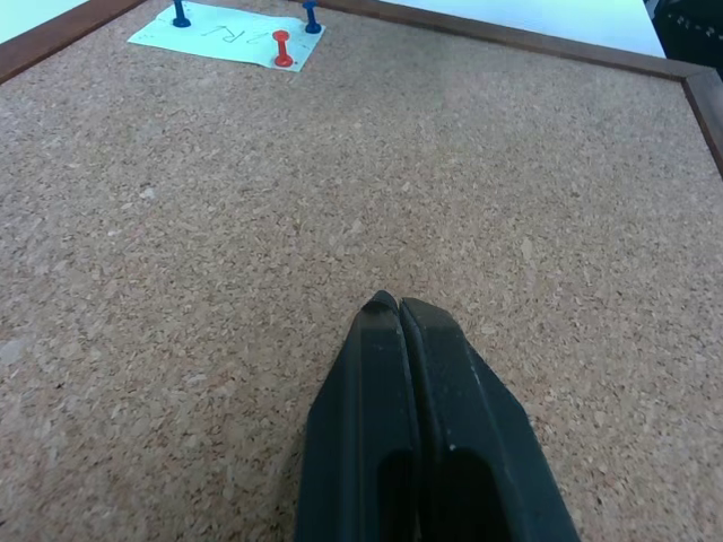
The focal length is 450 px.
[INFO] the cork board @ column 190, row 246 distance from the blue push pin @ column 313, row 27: 14.1 centimeters
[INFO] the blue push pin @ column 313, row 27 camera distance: 20.4 centimeters
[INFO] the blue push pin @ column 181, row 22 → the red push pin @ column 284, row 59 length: 5.6 centimeters
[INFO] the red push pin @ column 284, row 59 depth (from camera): 18.3 centimeters
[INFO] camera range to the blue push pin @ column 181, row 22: 19.7 centimeters
